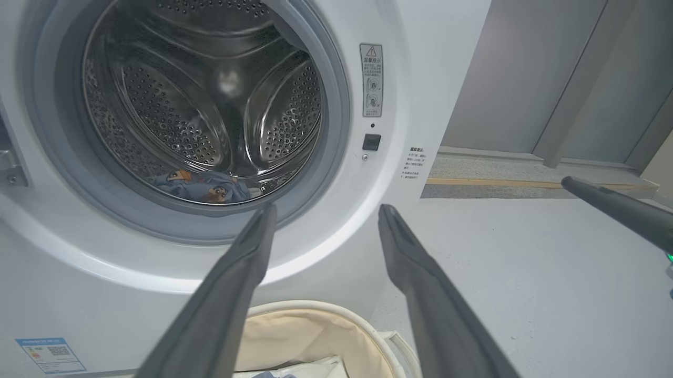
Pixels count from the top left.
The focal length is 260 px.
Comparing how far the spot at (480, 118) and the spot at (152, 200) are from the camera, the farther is the spot at (480, 118).
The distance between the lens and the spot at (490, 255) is 94.1 centimetres.
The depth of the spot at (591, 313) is 76.4 centimetres.
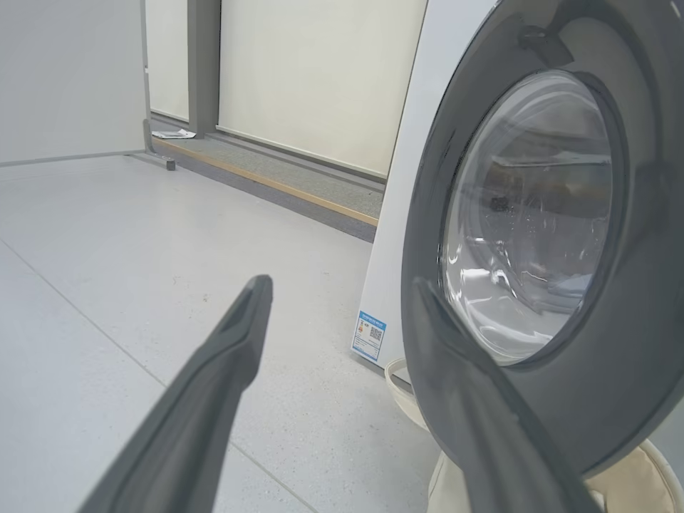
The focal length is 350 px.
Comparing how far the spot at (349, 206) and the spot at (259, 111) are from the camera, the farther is the spot at (259, 111).
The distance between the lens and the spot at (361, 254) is 138.2 centimetres.
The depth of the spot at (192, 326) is 89.0 centimetres.
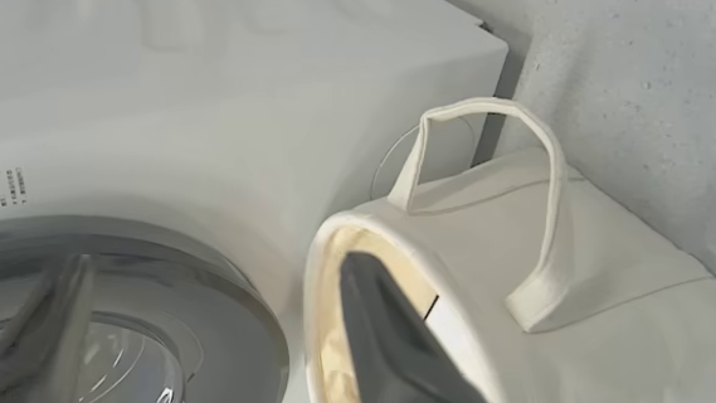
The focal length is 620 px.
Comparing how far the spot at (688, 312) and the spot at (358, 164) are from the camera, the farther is the spot at (358, 164).
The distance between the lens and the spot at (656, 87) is 50.3 centimetres.
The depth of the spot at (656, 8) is 48.8 centimetres.
